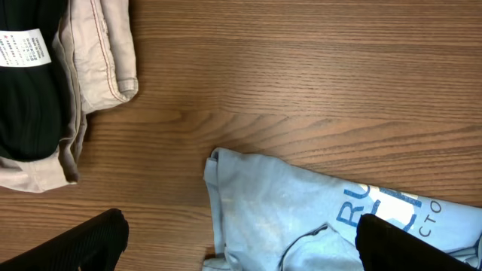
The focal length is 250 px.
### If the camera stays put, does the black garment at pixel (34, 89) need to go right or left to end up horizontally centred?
right

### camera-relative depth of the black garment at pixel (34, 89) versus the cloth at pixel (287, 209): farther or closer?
closer

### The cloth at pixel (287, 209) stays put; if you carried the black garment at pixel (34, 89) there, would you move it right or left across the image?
right

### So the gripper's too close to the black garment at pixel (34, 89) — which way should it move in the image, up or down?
down

